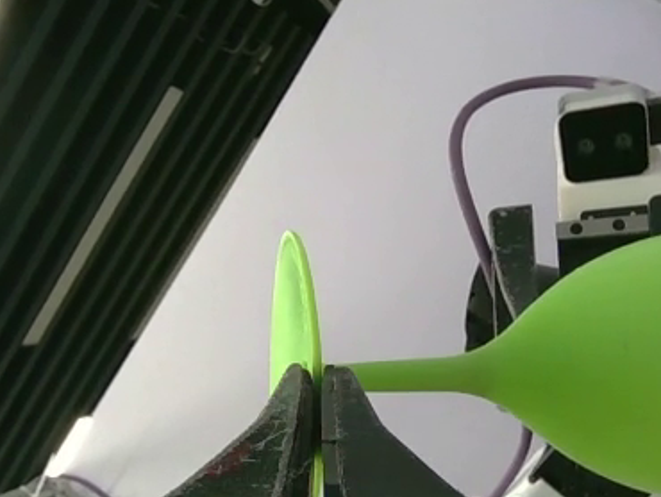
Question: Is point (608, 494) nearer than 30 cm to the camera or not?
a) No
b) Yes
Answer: a

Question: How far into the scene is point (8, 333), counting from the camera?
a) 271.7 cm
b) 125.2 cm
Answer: a

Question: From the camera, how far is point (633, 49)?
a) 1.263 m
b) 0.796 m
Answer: b

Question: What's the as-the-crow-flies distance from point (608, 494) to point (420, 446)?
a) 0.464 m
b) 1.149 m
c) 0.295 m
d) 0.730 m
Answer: a

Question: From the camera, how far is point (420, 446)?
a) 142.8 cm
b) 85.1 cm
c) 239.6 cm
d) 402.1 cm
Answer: b

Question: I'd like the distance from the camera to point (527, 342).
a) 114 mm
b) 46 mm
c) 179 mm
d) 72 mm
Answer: c

